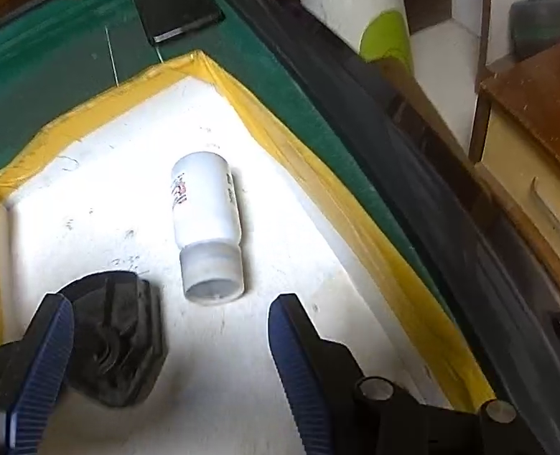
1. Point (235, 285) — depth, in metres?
roughly 0.206 m
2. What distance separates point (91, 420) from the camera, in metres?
roughly 0.191 m
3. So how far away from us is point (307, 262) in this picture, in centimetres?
roughly 22.2 cm
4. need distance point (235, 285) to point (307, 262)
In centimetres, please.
roughly 3.9 cm
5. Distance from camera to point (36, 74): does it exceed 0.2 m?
yes
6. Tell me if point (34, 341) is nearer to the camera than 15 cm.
yes
